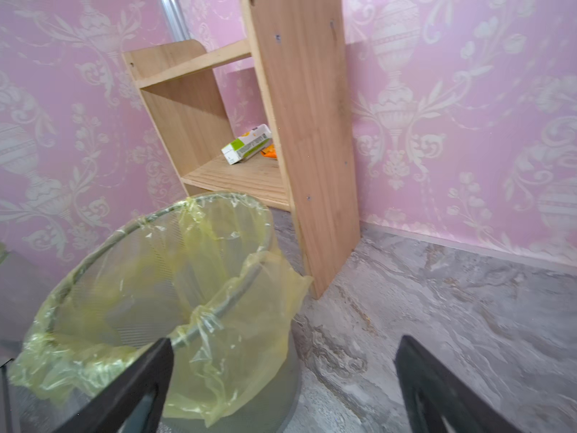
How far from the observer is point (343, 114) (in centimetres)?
44.0

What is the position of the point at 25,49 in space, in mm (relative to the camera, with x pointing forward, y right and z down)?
(487, -553, -325)

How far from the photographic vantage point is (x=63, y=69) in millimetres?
536

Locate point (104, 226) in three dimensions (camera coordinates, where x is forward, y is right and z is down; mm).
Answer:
(652, -506, 25)

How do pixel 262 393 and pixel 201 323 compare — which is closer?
pixel 201 323

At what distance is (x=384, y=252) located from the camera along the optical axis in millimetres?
564

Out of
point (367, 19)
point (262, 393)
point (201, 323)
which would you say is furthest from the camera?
point (367, 19)

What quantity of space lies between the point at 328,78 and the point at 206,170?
37.9 cm

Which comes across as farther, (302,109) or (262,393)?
(302,109)

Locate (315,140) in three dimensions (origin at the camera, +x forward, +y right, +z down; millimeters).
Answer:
(389, 43, -114)

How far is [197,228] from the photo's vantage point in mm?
357

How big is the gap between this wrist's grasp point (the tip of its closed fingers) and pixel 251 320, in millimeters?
105

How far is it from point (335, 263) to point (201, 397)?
389 mm

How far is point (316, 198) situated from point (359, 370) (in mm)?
261

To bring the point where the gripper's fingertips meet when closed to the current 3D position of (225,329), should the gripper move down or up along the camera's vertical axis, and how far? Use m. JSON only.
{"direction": "down", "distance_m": 0.029}

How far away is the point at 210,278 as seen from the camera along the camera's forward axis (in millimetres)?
388

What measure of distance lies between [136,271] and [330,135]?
35.4 centimetres

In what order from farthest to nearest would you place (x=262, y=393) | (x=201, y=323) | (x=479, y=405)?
1. (x=262, y=393)
2. (x=201, y=323)
3. (x=479, y=405)

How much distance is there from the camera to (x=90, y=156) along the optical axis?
60.2 centimetres

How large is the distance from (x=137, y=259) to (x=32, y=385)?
0.163m

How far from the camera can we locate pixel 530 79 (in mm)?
363

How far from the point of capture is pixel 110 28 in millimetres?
587

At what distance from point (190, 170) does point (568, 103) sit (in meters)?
0.719

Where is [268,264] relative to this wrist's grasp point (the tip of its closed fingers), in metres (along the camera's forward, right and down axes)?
(0.121, -0.016, -0.009)

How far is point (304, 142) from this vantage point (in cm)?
36.8

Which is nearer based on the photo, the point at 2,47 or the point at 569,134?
the point at 569,134

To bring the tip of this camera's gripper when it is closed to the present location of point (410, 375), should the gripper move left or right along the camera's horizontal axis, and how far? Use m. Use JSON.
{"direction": "right", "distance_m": 0.045}
